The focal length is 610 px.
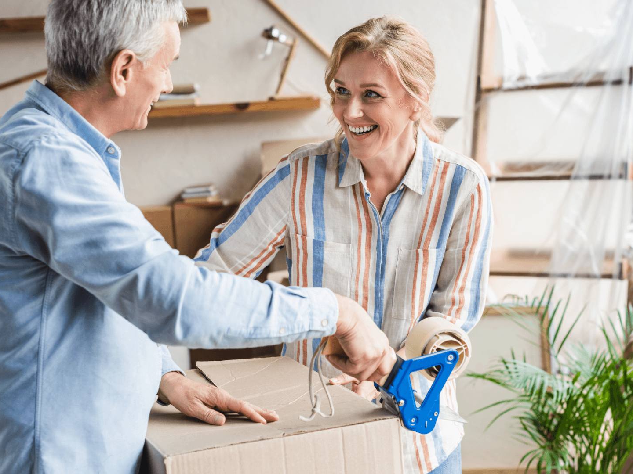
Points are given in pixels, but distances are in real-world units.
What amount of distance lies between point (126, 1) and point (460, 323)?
0.77m

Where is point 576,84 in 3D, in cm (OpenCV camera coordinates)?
(110, -65, 254)

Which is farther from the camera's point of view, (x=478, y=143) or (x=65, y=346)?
(x=478, y=143)

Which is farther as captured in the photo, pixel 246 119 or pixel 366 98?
pixel 246 119

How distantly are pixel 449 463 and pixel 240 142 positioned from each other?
2.42 meters

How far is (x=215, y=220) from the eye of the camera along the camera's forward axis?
3.11 meters

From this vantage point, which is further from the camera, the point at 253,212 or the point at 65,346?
the point at 253,212

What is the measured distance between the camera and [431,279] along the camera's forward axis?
3.85 feet

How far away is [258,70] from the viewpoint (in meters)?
3.19

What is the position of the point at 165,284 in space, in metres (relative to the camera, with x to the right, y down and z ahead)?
(-0.15, 0.05, 0.61)

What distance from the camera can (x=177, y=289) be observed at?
24.2 inches

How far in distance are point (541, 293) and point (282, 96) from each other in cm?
160

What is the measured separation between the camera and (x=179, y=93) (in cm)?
306

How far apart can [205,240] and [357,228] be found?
6.64ft

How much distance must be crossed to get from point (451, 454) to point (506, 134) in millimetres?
1851

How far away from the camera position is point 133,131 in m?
3.17

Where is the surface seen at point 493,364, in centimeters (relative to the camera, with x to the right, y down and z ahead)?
(68, 49, 231)

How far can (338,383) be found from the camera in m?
0.99

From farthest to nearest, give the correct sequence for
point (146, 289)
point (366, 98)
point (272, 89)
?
point (272, 89)
point (366, 98)
point (146, 289)

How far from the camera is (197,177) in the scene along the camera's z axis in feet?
10.8

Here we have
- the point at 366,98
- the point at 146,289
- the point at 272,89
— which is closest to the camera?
the point at 146,289

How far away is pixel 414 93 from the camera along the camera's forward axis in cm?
116
